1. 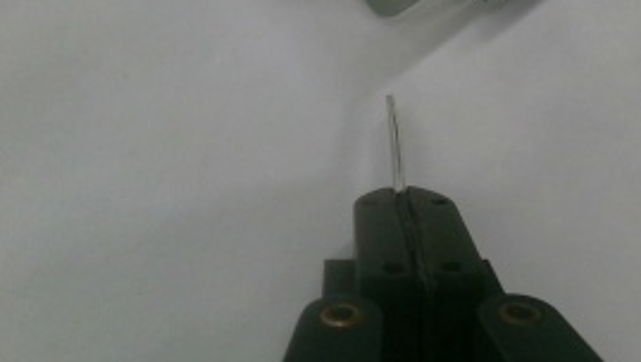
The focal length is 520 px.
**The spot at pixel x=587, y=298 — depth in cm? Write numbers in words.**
twelve centimetres

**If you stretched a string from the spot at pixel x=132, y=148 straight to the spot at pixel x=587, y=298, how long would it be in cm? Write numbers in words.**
eleven centimetres

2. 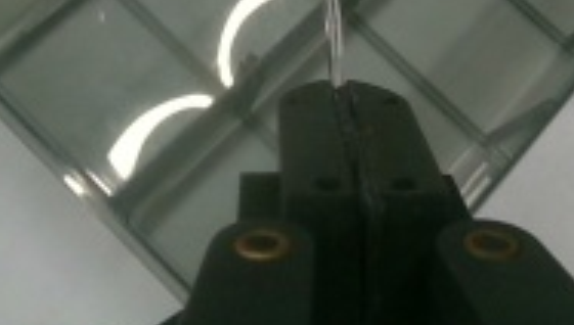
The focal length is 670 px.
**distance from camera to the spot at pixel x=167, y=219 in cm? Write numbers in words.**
nineteen centimetres

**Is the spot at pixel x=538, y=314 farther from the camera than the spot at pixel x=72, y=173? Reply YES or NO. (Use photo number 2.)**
NO

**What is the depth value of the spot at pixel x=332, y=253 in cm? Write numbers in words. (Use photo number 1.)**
twelve centimetres

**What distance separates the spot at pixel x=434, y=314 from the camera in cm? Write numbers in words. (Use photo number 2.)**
eight centimetres

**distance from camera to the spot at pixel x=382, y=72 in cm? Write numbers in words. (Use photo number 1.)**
thirteen centimetres

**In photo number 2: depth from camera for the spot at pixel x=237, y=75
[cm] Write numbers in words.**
twenty centimetres

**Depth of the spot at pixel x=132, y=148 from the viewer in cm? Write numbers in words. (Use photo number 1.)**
twelve centimetres

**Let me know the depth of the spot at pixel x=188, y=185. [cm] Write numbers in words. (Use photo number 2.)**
nineteen centimetres

